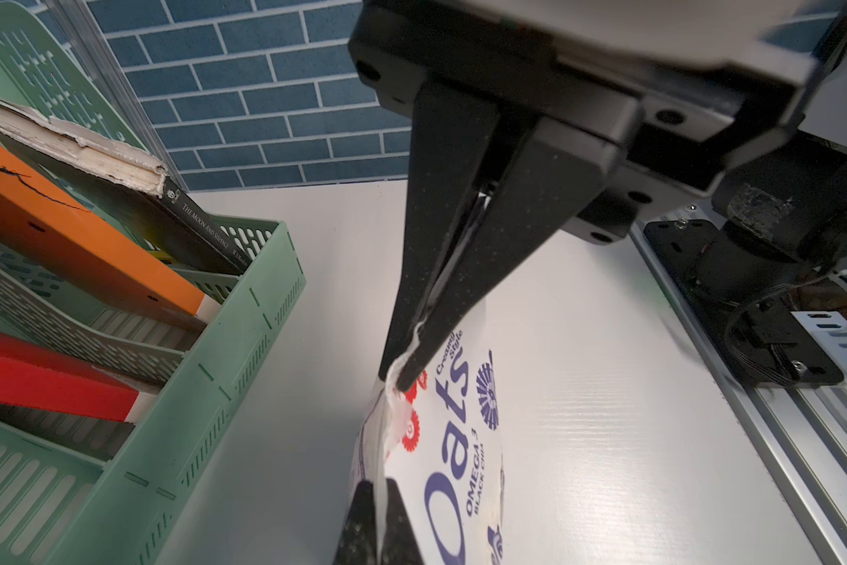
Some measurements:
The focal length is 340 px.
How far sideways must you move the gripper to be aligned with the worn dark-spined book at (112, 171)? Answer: 17.0cm to the left
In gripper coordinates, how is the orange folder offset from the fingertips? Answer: 17.5cm to the left; 0.3cm up; 14.1cm forward
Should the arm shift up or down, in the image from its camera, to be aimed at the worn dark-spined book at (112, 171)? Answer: up
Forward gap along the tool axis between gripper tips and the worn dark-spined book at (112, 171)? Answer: about 16.7cm
